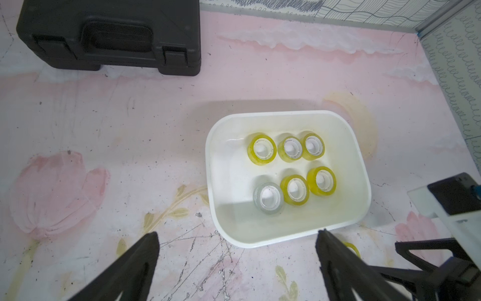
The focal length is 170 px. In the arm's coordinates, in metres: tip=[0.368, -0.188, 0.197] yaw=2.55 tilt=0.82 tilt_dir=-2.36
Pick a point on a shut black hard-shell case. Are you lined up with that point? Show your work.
Shut black hard-shell case: at (109, 36)
Where the gripper would land if lowered vertically: (219, 225)
Gap right in the image ≈ -0.175 m
Gap up in the image ≈ 0.251 m
Image right, in the arm's axes = (cos(yaw), sin(yaw)) = (cos(2.55), sin(2.55)) = (-0.830, 0.558)
Image up, in the arm's axes = (-sin(yaw), cos(yaw)) = (-0.558, -0.830)
Move = gap right × image right + gap up × image up = -0.175 × (-0.830, 0.558) + 0.251 × (-0.558, -0.830) = (0.005, -0.306) m
Target = tip + move = (0.368, -0.188) + (0.005, -0.306) = (0.373, -0.494) m
Distance to move = √(0.005² + (-0.306)²) = 0.306 m
Lined up (within 0.02 m)? 0.306 ≥ 0.02, so no
